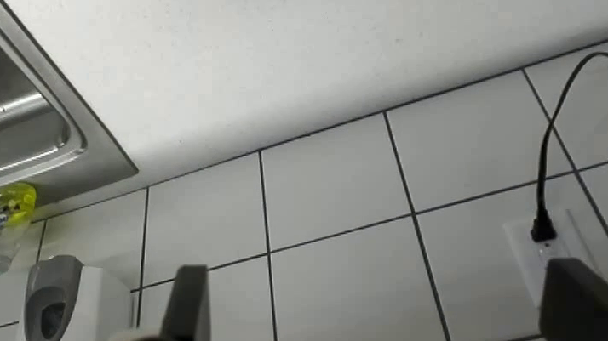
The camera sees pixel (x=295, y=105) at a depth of 36 inches.
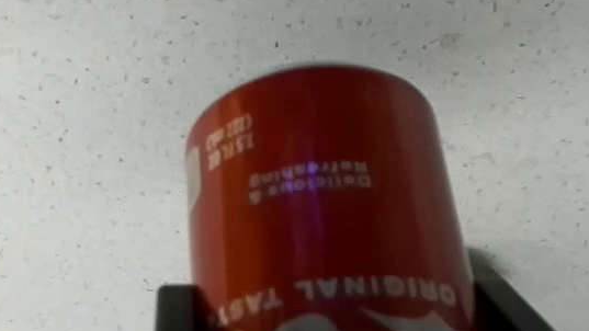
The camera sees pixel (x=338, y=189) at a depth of 6 inches.
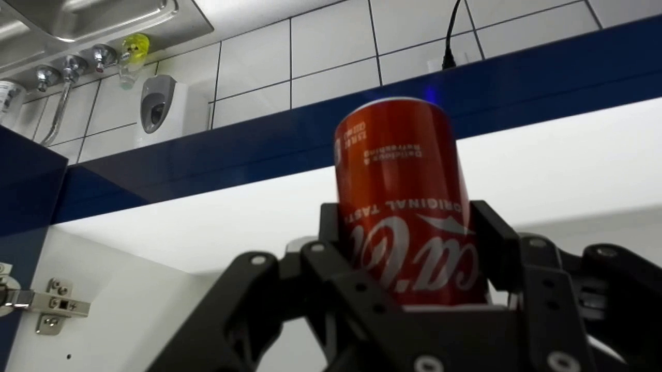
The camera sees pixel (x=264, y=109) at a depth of 33 inches.
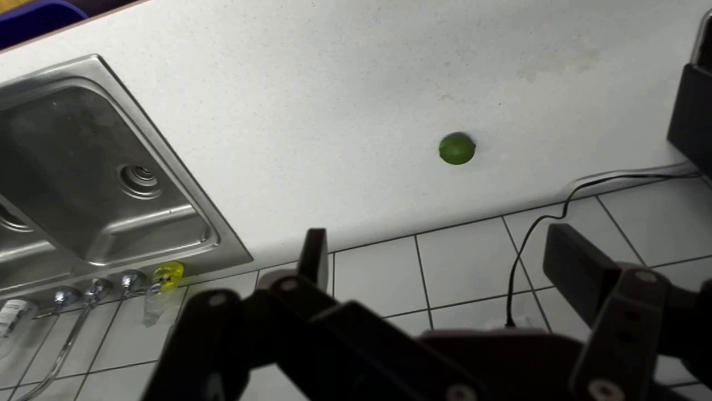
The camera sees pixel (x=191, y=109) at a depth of 29 inches.
